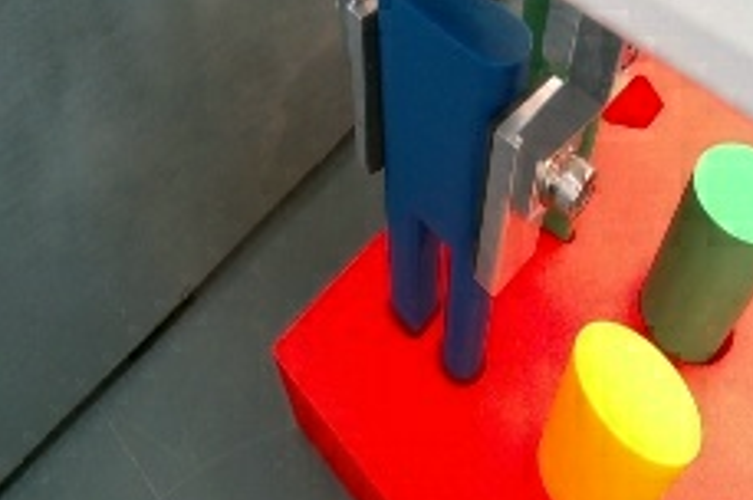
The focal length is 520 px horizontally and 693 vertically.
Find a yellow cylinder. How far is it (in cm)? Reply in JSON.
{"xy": [623, 422], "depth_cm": 12.4}
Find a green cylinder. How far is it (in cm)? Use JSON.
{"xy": [741, 208], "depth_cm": 15.3}
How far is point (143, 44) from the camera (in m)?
0.24
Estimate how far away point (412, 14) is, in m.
0.12
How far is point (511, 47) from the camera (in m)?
0.11
